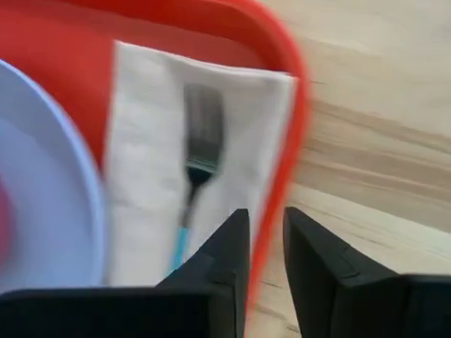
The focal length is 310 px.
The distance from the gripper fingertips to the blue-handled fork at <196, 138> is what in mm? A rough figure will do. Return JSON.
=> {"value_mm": 106}
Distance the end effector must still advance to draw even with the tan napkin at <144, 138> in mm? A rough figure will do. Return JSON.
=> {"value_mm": 112}
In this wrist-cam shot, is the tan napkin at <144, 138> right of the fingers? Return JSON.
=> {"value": false}
